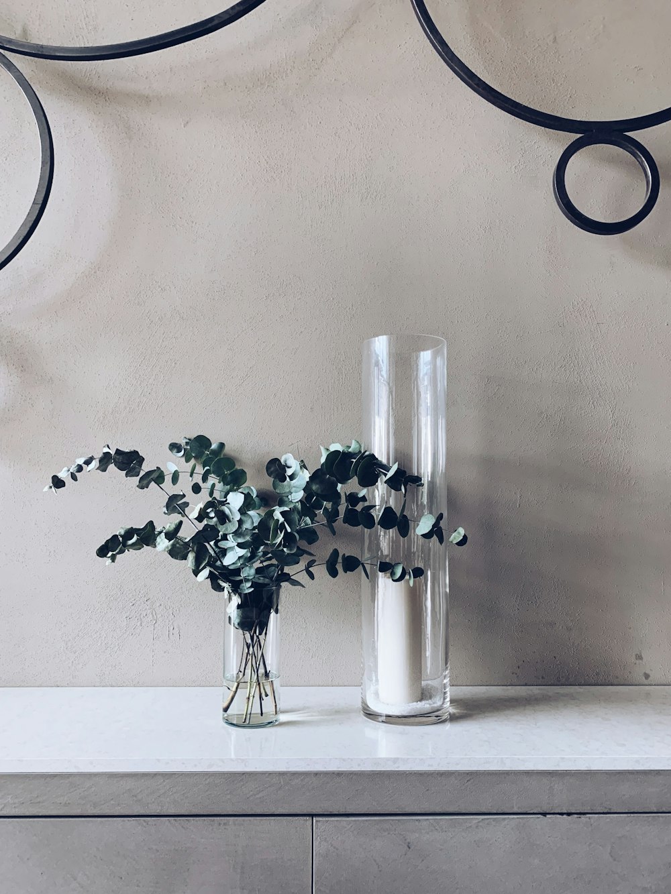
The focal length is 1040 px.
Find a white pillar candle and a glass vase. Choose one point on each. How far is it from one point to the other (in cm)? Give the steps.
White pillar candle: pixel (399, 642), depth ≈ 151.6 cm
Glass vase: pixel (421, 601), depth ≈ 152.6 cm
Gap across the image ≈ 6.7 cm
Depth gap = 152.6 - 151.6 = 1.0 cm
Distance = √(gap across the image² + depth gap²) = √(6.7² + 1.0²) = 6.8 cm
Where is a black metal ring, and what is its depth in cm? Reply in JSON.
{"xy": [632, 151], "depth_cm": 168.0}
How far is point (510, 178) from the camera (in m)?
1.76
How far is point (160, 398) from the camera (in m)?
1.73
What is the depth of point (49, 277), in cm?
173.8
